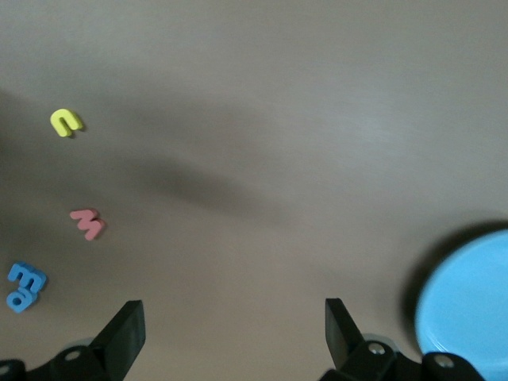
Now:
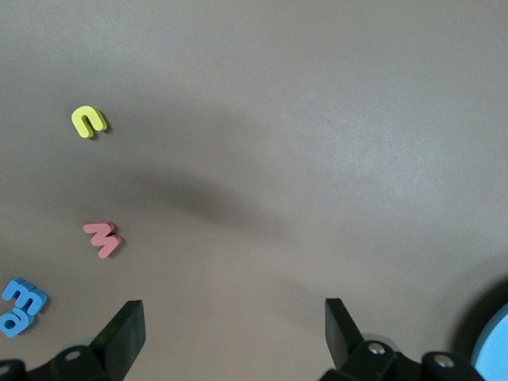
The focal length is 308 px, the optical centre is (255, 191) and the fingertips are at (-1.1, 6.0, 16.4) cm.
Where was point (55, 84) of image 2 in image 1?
[33, 91]
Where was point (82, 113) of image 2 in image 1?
[59, 115]
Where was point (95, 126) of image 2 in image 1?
[72, 126]
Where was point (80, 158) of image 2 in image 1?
[61, 154]
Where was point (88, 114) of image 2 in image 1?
[64, 116]
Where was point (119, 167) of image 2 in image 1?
[97, 160]
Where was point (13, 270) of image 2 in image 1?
[14, 254]
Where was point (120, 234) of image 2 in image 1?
[103, 219]
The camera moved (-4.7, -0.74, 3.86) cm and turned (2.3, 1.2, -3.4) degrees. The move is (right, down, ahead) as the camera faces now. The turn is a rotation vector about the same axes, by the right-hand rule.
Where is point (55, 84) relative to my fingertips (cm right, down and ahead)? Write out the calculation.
Match in image 1: (33, 91)
Lens distortion: small
Without the rotation = (33, 91) rotated by (-2.3, -1.2, 3.4) degrees = (32, 90)
Disparity in x = 32 - 55 = -23 px
Pixels from centre = 32 - 255 = -223 px
Depth = (focal length * move right - pixels from centre * move ahead) / disparity = (308 * (-4.7) - (-223) * 3.86) / (-23) = (-1447.6 - (-860.78)) / (-23) = -586.82 / (-23) = 25.5 cm
Right of the camera: about -16.8 cm
Down from the camera: about -9.0 cm
Offset = (right, down, depth) - fingertips = (-16.8, -9.0, 25.5) - (-1.1, 6.0, 16.4) = (-15.7, -15.0, 9.1) cm
If I closed now, would that point be between the fingertips? no
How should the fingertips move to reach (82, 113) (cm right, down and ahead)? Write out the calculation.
Match in image 1: (59, 115)
Lens distortion: small
Without the rotation = (59, 115) rotated by (-2.3, -1.2, 3.4) degrees = (56, 115)
Disparity in x = 56 - 82 = -26 px
Pixels from centre = 56 - 255 = -199 px
Depth = (focal length * move right - pixels from centre * move ahead) / disparity = (308 * (-4.7) - (-199) * 3.86) / (-26) = (-1447.6 - (-768.14)) / (-26) = -679.46 / (-26) = 26.1 cm
Right of the camera: about -14.8 cm
Down from the camera: about -6.8 cm
Offset = (right, down, depth) - fingertips = (-14.8, -6.8, 26.1) - (-1.1, 6.0, 16.4) = (-13.7, -12.8, 9.7) cm
If I closed now, would that point be between the fingertips? no
